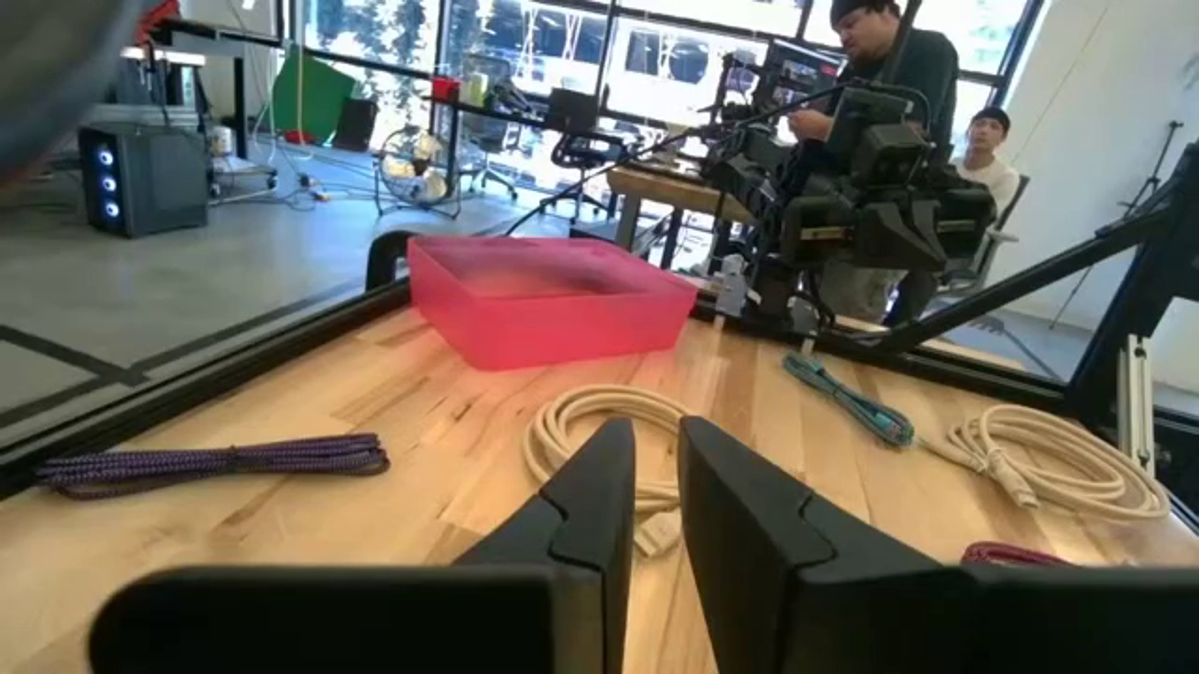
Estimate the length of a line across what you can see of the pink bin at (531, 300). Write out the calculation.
True size ≈ 27.6 cm
Edge pixels: (414, 302), (693, 306)
Apparent size = √((693 − 414)² + (306 − 302)²) = 279 px
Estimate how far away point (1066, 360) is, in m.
3.77
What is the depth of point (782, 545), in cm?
6.2
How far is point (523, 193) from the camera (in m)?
4.91
